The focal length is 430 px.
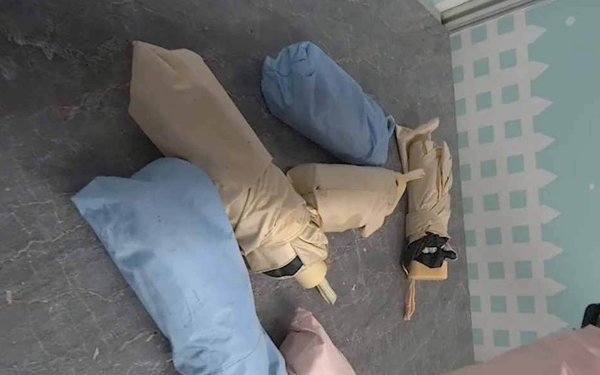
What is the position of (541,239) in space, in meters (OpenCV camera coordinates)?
(0.427, 0.084, 0.701)

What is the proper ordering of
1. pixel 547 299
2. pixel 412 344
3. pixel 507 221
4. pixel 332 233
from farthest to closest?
pixel 507 221, pixel 547 299, pixel 412 344, pixel 332 233

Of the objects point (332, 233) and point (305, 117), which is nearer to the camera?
point (305, 117)

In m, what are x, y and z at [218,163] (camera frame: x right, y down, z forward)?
(-0.049, -0.013, 0.284)

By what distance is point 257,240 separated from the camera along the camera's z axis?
0.311 m

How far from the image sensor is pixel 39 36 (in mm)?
266

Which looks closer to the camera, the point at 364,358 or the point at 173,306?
the point at 173,306

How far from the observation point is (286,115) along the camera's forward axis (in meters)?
0.388

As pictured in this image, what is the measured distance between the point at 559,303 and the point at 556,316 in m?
0.022

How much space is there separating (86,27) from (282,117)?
15.8 centimetres

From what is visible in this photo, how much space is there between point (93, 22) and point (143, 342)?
0.187m

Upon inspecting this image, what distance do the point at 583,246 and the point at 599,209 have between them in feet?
0.204

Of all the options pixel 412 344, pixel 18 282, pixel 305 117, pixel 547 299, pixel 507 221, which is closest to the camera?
pixel 18 282

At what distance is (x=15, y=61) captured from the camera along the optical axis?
25.5 centimetres

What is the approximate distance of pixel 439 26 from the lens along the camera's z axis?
756 mm

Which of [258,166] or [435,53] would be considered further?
[435,53]

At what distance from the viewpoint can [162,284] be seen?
0.254m

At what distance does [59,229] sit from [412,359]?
447 mm

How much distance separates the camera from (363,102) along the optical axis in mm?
434

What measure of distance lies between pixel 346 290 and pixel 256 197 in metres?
0.192

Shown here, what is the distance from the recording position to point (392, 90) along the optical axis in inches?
23.20

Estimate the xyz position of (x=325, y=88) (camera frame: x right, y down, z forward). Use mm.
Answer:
(25, -78, 382)

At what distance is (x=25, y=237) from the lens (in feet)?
0.794
